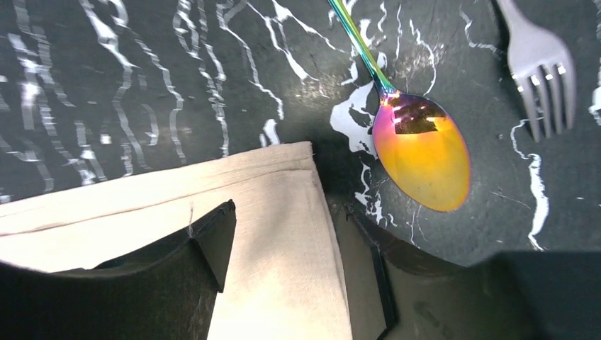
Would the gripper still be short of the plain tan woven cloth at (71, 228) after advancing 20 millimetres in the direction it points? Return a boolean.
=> True
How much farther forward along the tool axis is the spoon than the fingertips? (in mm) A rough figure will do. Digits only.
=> 30
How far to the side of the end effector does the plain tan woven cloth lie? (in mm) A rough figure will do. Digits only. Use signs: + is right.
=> -174
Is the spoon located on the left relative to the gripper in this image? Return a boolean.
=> False
